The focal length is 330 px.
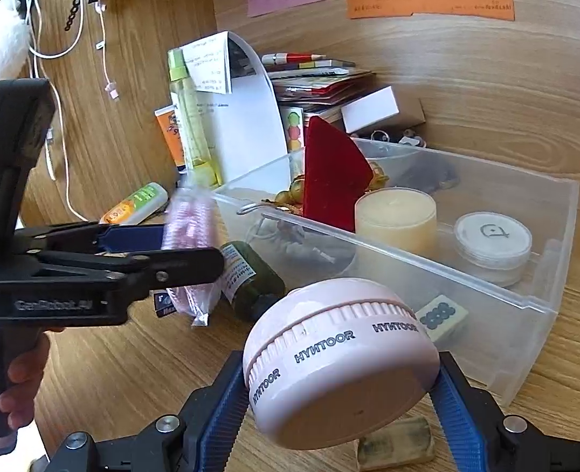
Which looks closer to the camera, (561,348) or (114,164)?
(561,348)

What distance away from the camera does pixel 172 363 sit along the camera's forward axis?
21.9 centimetres

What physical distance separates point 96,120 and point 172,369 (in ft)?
1.267

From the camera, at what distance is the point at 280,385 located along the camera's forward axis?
79mm

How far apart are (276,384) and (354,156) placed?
0.626 ft

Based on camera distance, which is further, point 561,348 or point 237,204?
point 237,204

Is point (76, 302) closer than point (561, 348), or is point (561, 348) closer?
point (76, 302)

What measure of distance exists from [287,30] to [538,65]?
34.4 centimetres

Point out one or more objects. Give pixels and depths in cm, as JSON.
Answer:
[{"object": "round pink case", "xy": [339, 360], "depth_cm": 7.5}, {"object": "candle", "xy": [395, 217], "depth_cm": 19.5}, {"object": "white round tin", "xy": [492, 238], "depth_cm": 21.5}, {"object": "worn eraser", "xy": [395, 443], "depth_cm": 13.2}, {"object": "dark green bottle", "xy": [250, 279], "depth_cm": 21.5}]

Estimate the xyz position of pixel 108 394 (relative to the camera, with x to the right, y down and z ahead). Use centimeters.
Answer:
(-14.1, 11.0, 20.2)

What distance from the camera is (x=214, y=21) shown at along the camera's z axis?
1.648ft

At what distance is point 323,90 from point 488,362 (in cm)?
30.5

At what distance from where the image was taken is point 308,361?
0.078 metres

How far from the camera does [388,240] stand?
190mm

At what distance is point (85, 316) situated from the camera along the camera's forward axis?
120 mm

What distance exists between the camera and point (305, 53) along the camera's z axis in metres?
0.410

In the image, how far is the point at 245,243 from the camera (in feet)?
0.832

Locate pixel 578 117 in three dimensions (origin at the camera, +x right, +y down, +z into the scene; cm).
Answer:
(29.4, -14.1, 23.9)
